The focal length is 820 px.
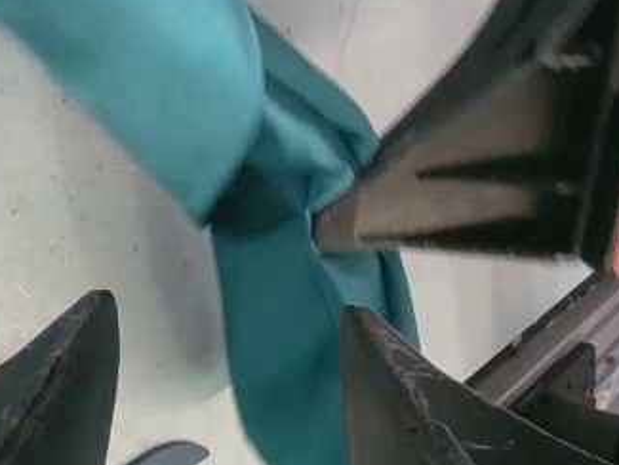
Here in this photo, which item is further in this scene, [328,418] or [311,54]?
[311,54]

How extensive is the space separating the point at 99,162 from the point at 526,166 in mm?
141

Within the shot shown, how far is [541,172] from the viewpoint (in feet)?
0.84

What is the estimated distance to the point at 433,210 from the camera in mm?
256

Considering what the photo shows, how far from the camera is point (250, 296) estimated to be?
0.868 feet

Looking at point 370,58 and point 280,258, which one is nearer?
point 280,258

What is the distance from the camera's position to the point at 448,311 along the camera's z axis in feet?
1.59

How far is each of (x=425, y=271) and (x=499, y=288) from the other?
0.09m

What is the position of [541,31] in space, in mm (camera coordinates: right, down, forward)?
(65, -57, 237)

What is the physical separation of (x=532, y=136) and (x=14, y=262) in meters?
0.17

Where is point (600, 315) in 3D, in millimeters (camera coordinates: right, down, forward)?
(228, 65, 667)

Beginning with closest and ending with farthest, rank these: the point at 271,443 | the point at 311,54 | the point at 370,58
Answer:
the point at 271,443, the point at 311,54, the point at 370,58

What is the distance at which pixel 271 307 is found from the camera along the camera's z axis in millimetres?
264

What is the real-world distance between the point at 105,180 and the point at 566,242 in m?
0.15

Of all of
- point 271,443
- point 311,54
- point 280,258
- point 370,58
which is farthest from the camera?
point 370,58

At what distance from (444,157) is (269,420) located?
0.10 metres

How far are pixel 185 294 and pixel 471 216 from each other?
0.390ft

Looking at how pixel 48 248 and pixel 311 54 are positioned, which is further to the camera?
pixel 311 54

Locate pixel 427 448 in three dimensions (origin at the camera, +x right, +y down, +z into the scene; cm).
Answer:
(1.2, 2.2, 8.6)

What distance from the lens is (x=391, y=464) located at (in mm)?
103

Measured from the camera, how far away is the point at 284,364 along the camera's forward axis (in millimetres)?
270

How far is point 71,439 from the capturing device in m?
0.10

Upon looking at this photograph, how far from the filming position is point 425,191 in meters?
0.25
